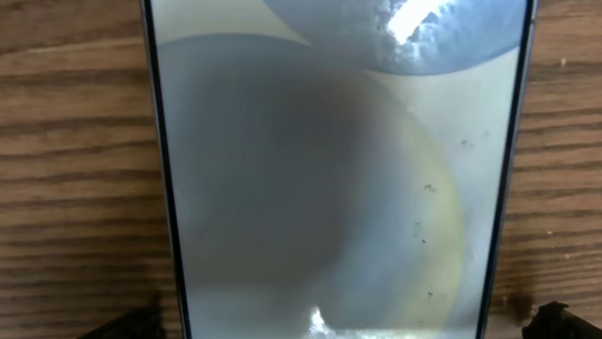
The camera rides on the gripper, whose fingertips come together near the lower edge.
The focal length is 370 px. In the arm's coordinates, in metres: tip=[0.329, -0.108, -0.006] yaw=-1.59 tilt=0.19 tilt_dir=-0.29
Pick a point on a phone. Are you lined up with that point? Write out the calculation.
Phone: pixel (337, 99)
Where the gripper would land: (331, 328)
Gap right in the image ≈ 0.000 m
Gap up in the image ≈ 0.058 m
Image right, in the arm's axes = (cos(yaw), sin(yaw)) = (cos(-1.59), sin(-1.59)) = (-0.019, -1.000)
Image up, in the arm's axes = (-sin(yaw), cos(yaw)) = (1.000, -0.019)
Move = gap right · image right + gap up · image up = 0.000 · (-0.019, -1.000) + 0.058 · (1.000, -0.019) = (0.058, -0.001) m
New position = tip + move = (0.329, -0.108) + (0.058, -0.001) = (0.387, -0.109) m
Distance to move = √(0.058² + (-0.001)²) = 0.058 m
Lined up (within 0.02 m)? 0.058 ≥ 0.02, so no
